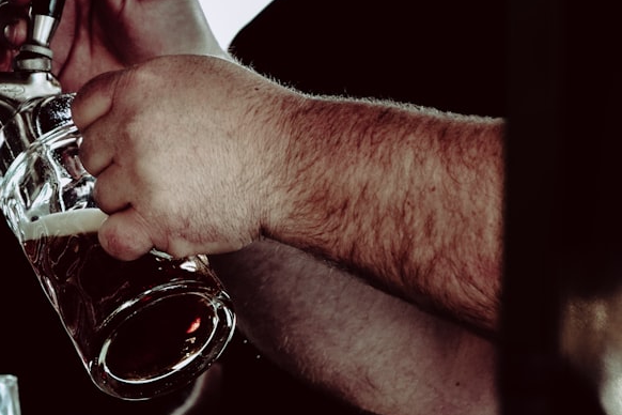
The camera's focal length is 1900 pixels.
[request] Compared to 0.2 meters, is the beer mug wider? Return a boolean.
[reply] False
